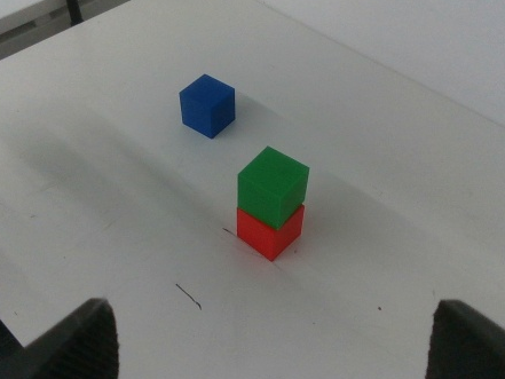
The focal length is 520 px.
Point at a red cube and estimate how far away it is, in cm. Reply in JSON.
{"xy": [269, 241], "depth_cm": 52.4}
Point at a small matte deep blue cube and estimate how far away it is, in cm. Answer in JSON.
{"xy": [208, 94], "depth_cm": 63.8}
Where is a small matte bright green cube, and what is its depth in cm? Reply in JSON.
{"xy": [273, 179], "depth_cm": 48.3}
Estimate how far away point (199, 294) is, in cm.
51.7
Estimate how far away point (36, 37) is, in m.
0.89
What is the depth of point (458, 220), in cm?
58.5
